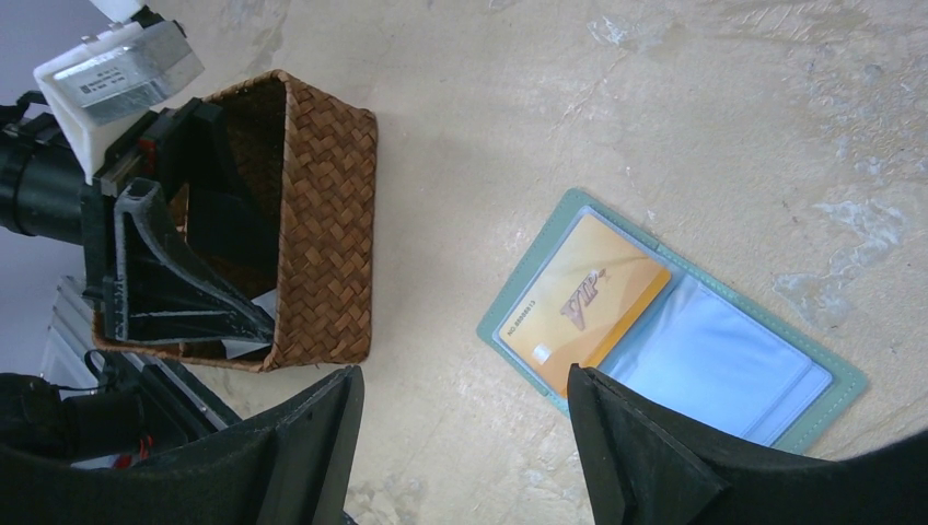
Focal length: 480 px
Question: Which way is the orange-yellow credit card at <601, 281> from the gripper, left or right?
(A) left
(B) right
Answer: B

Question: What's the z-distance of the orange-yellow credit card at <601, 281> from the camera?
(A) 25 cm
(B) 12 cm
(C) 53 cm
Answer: A

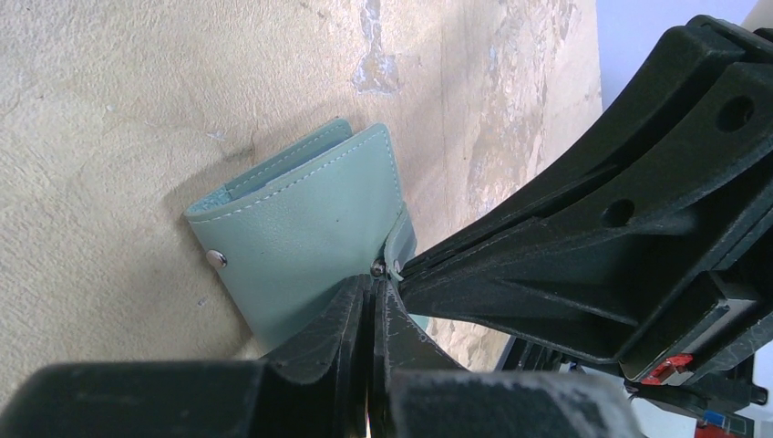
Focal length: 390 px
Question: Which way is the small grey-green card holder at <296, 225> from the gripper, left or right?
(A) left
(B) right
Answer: A

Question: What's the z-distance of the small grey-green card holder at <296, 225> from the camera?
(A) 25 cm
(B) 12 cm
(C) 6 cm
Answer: B

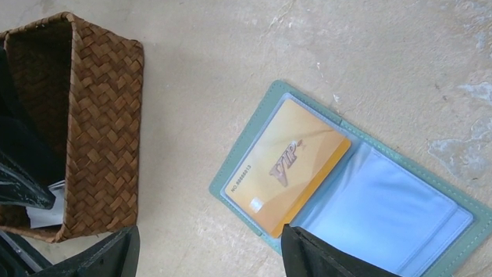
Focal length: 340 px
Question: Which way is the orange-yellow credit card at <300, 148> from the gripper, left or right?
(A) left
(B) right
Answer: B

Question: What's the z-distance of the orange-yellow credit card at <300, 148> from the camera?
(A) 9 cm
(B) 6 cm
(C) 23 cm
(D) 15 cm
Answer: C

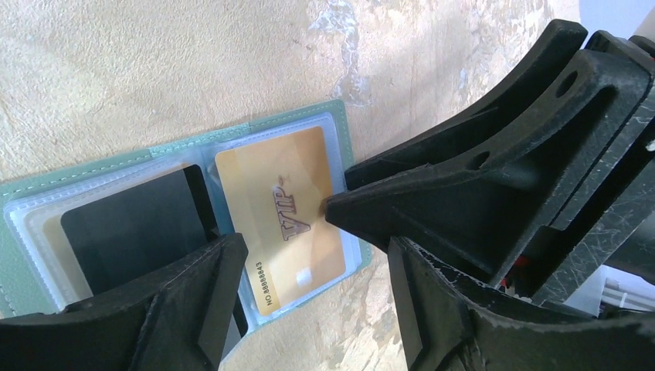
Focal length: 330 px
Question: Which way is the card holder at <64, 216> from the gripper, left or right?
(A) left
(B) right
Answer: A

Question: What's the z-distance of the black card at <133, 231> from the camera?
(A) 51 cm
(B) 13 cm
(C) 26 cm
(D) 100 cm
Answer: B

